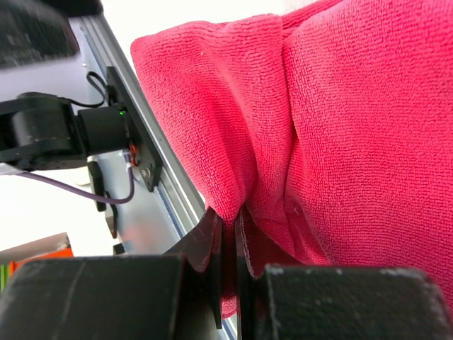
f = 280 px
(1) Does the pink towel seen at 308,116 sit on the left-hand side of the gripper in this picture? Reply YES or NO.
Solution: NO
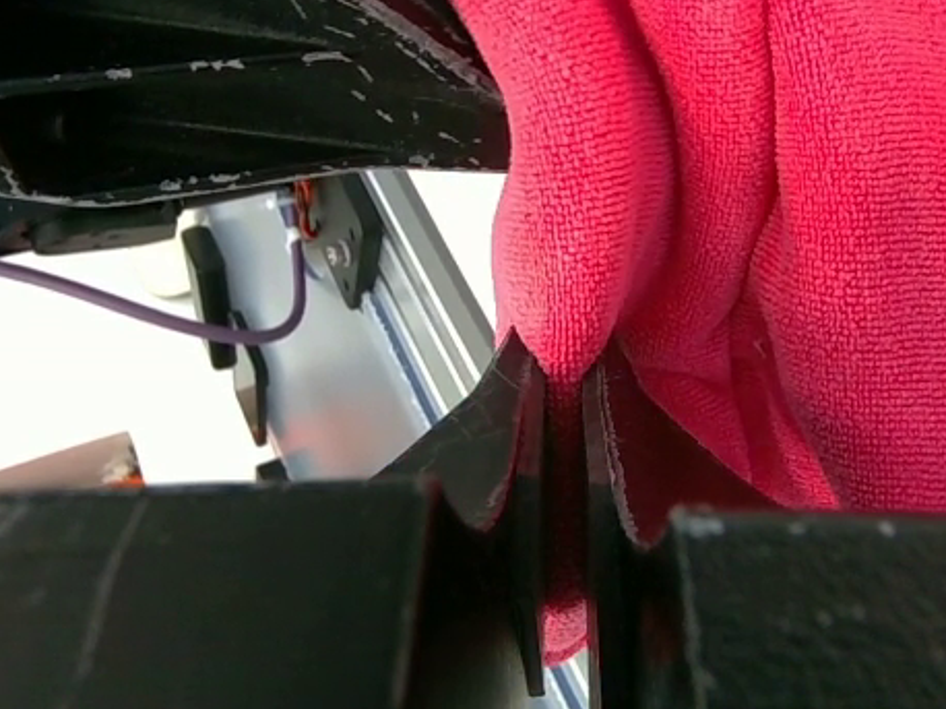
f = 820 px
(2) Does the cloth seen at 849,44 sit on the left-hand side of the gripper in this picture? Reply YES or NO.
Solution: NO
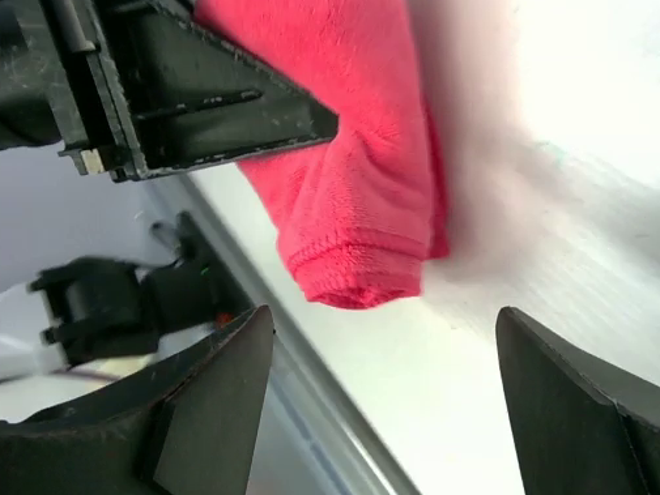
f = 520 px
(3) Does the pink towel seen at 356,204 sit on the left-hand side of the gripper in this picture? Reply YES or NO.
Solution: YES
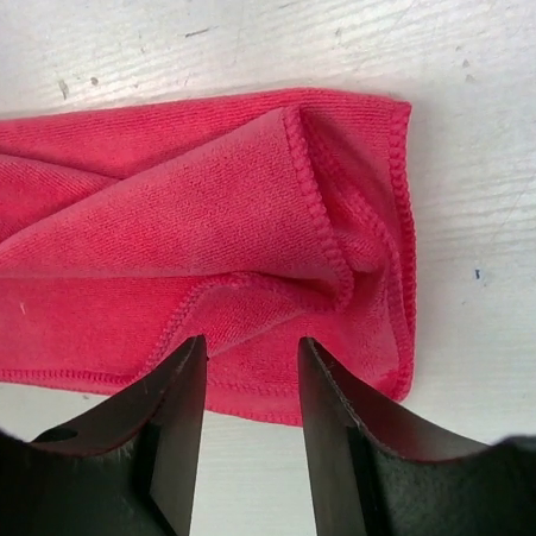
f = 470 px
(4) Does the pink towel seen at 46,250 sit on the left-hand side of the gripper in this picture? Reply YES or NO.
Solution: YES
